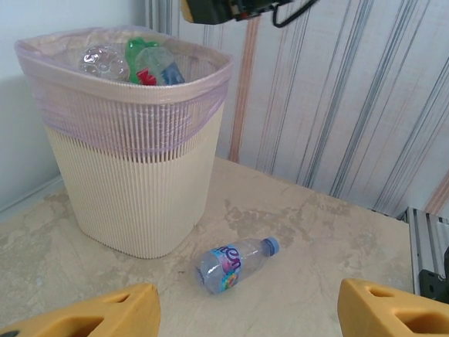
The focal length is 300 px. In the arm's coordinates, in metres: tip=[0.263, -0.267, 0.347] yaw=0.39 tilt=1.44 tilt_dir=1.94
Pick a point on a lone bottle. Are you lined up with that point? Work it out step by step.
Lone bottle: at (233, 265)
Where the gripper would land, going straight down: below the image
Error right in the image ≈ 0.016 m
Error up in the image ≈ 0.246 m
Image right, in the arm's axes = (cos(yaw), sin(yaw)) = (cos(0.39), sin(0.39)) = (0.925, 0.380)
Image up, in the arm's axes = (-sin(yaw), cos(yaw)) = (-0.380, 0.925)
Move = error right * image right + error up * image up = 0.016 * (0.925, 0.380) + 0.246 * (-0.380, 0.925) = (-0.079, 0.234) m
Target = tip + move = (0.263, -0.267) + (-0.079, 0.234) = (0.184, -0.033) m
Distance to move = sqrt((-0.079)^2 + 0.234^2) = 0.247 m
Lined up (within 0.02 m)? 0.247 >= 0.02, so no
